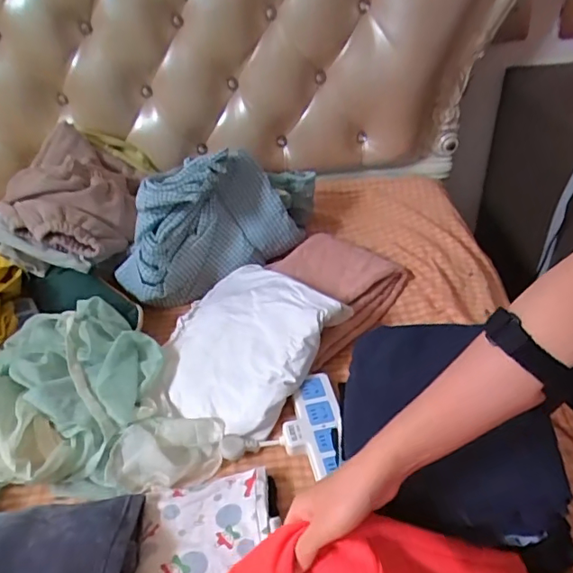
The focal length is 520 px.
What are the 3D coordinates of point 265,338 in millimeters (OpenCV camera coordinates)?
(-31, 77, 776)

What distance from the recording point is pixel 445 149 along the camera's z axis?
4.090ft

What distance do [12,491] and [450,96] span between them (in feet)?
3.717

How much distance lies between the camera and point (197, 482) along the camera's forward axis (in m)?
0.667

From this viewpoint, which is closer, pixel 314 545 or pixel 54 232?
pixel 314 545

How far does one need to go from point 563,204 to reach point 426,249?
0.909ft

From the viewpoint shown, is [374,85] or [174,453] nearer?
[174,453]

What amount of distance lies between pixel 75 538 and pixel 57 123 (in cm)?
79.2

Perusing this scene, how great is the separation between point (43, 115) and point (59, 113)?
0.104 ft

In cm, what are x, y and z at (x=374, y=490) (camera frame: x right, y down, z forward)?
(7.0, 16.2, 41.6)

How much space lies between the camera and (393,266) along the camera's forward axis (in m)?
0.934

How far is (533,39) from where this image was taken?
122.4 cm

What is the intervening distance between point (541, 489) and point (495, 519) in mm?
52

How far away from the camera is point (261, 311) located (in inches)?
32.18

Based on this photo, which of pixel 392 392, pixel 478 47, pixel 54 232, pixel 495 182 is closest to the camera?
pixel 392 392

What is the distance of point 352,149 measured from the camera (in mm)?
1223

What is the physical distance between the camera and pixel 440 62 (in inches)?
44.80

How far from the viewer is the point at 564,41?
1.261 metres

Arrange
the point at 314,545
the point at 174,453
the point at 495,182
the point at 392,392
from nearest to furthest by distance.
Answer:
the point at 314,545 → the point at 392,392 → the point at 174,453 → the point at 495,182

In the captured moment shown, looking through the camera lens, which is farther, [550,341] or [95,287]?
[95,287]

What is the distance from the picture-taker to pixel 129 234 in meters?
0.991

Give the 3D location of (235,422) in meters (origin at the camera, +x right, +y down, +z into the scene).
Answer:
(-0.069, 0.184, 0.712)

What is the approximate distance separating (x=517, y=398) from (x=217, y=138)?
96.4 centimetres
